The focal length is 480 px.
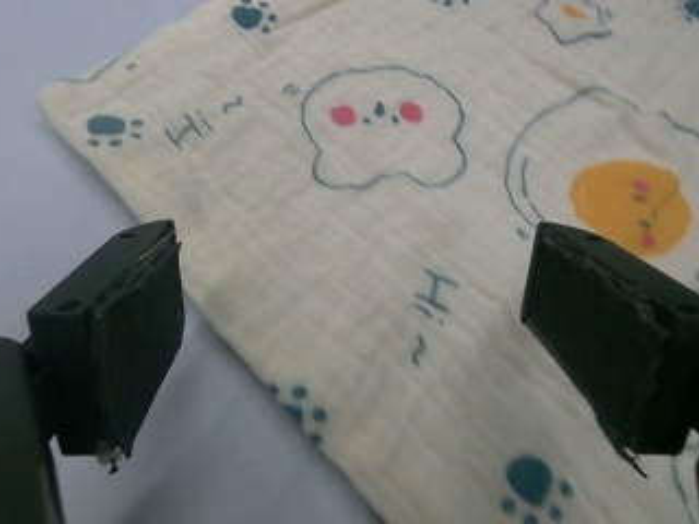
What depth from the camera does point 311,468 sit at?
111 millimetres

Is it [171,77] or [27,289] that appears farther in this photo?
[171,77]

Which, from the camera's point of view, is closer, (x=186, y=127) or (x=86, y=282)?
(x=86, y=282)

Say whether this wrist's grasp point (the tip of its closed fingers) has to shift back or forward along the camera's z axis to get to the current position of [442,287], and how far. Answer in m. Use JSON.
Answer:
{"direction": "forward", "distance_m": 0.022}

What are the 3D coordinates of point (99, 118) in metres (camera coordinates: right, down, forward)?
(-0.080, -0.046, 0.147)

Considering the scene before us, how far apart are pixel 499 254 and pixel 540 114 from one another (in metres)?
0.06

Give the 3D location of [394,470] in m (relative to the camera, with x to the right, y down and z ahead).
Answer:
(0.010, 0.049, 0.113)

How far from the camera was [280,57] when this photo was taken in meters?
0.17

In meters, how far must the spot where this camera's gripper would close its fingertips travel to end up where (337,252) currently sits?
0.03

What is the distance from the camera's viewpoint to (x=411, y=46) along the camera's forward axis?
0.17 meters

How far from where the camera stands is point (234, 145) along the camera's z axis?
0.485 ft

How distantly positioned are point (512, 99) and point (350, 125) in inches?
2.26

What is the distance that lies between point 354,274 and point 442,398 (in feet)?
0.13

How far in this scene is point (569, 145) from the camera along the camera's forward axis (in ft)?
0.52

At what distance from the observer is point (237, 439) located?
111mm

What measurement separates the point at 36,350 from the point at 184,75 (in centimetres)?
12.1

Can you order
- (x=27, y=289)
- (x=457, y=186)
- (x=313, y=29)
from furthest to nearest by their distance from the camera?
(x=313, y=29) → (x=457, y=186) → (x=27, y=289)

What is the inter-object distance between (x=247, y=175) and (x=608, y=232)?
10.8 centimetres

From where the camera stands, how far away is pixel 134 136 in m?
0.14

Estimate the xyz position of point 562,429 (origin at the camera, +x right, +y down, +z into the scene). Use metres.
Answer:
(0.053, 0.042, 0.120)

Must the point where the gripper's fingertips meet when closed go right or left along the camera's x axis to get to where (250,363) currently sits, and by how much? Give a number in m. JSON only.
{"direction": "left", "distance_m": 0.029}

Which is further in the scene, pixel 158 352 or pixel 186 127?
pixel 186 127

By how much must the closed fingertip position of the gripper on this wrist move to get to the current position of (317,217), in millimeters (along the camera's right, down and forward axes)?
(-13, -15, 28)

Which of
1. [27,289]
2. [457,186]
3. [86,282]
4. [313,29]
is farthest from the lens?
[313,29]

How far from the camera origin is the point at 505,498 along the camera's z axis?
0.11m

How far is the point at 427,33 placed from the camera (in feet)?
0.58

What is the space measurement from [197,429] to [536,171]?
124 mm
